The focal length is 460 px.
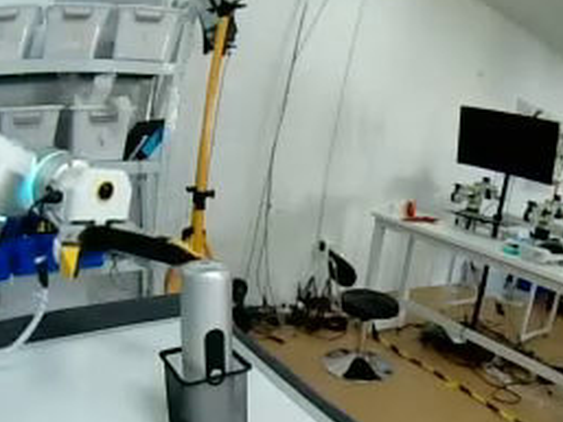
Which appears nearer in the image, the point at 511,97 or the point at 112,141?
the point at 112,141

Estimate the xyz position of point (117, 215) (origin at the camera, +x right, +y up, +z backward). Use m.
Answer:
(-0.206, 0.005, -0.552)

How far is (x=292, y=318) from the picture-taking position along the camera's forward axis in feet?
9.27

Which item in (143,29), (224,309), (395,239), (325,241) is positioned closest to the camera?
(224,309)

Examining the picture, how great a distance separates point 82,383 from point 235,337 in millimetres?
270

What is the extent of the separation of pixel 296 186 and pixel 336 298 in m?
0.77

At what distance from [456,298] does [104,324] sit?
330.5cm

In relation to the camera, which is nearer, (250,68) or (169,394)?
(169,394)

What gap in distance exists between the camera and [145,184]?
229.6 centimetres

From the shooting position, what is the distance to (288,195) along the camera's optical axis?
2.93 m

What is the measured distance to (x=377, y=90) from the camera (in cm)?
312.0

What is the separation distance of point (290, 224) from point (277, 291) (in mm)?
443

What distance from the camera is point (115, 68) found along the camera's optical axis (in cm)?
177.6

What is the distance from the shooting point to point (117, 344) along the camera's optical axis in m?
0.69

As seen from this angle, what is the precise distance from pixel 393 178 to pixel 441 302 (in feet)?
3.42

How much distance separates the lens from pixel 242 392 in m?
0.43

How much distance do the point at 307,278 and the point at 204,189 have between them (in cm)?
132.6

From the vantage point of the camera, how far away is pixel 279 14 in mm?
2668

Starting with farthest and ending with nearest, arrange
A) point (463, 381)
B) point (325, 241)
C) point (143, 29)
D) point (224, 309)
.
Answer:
point (325, 241), point (463, 381), point (143, 29), point (224, 309)

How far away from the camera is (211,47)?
2.24 metres

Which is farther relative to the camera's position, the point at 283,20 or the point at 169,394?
the point at 283,20

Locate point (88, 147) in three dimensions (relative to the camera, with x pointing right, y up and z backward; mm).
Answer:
(-817, 300, -1810)

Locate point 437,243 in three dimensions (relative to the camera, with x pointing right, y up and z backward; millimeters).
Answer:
(754, -153, -2160)
